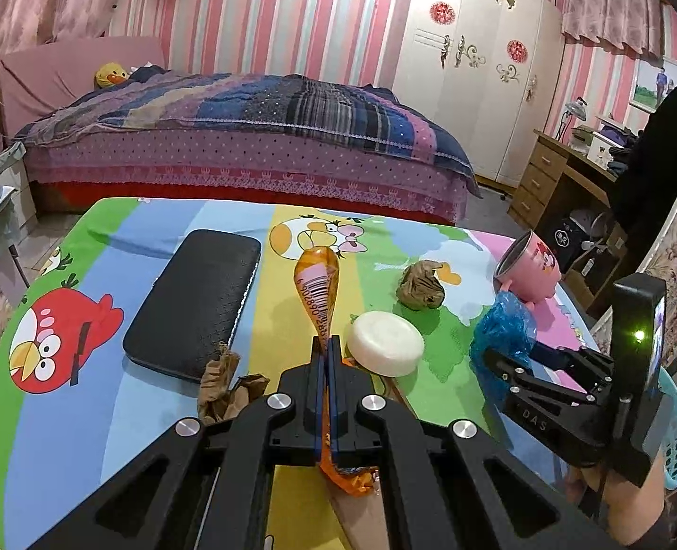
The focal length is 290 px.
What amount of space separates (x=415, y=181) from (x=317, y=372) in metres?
0.999

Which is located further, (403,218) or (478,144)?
(478,144)

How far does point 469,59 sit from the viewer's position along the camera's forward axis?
5.626ft

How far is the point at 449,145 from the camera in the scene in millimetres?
954

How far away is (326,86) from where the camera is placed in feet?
5.169

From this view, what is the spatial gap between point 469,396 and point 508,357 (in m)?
0.045

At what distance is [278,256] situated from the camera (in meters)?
0.291

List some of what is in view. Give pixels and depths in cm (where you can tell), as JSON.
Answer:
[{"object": "crumpled paper", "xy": [224, 389], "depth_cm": 14.5}, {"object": "snack wrapper", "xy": [317, 290], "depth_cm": 12.4}, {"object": "bench", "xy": [66, 398]}, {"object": "round soap", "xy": [385, 344], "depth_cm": 20.7}, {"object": "flat case", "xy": [196, 304], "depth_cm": 21.0}, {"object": "table", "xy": [66, 427]}]

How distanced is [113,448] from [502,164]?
300.2 centimetres

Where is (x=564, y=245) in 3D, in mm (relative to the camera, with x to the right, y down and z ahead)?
(1508, -194, 1507)

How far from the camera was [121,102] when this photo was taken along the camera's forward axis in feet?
2.861

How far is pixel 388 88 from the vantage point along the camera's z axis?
2225mm

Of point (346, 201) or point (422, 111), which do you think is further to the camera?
point (422, 111)

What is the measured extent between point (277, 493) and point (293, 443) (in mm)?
112

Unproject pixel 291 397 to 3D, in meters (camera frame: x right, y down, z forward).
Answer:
(-0.013, 0.036, 0.080)

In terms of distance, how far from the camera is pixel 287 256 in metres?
0.293

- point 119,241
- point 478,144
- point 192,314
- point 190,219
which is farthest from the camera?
point 478,144

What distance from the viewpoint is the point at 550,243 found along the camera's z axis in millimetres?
1629
